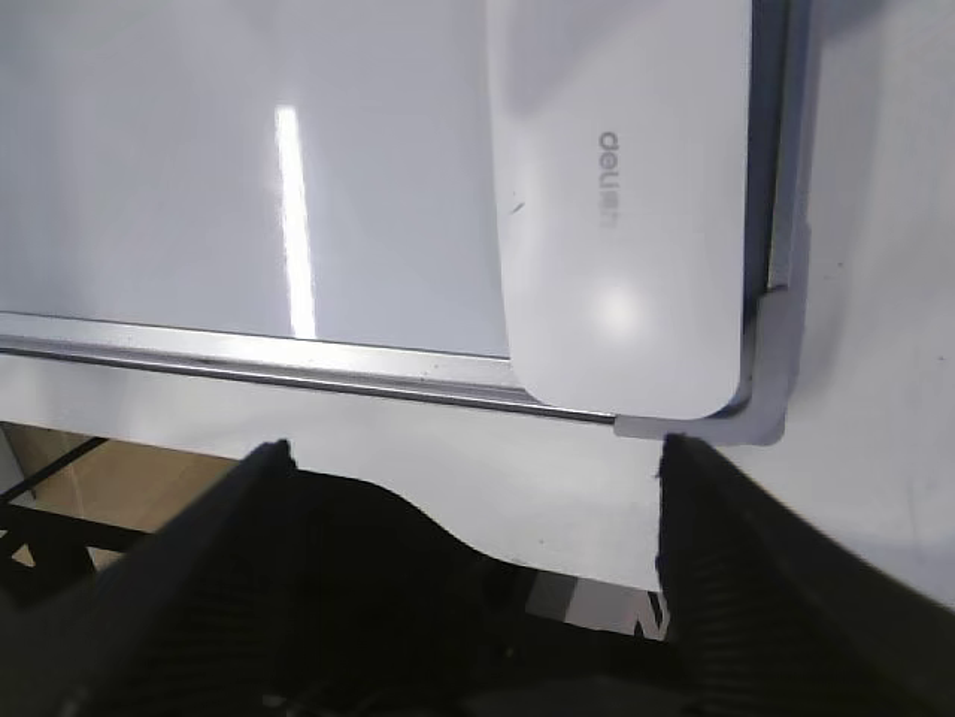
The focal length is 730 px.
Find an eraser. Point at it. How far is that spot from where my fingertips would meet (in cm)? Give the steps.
Where the fingertips would meet: at (473, 485), depth: about 12.1 cm
Eraser: at (627, 196), depth: about 18.1 cm
Forward = object depth - fingertip depth = 18.1 - 12.1 = 6.0 cm
Right of the fingertips: about 3.7 cm
Down from the fingertips: about -5.9 cm
Distance = sqrt(forward^2 + right^2 + down^2) = sqrt(6.0^2 + 3.7^2 + (-5.9)^2) = 9.2 cm
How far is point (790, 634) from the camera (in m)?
0.076
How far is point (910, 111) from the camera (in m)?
0.191
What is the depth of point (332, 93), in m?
0.240
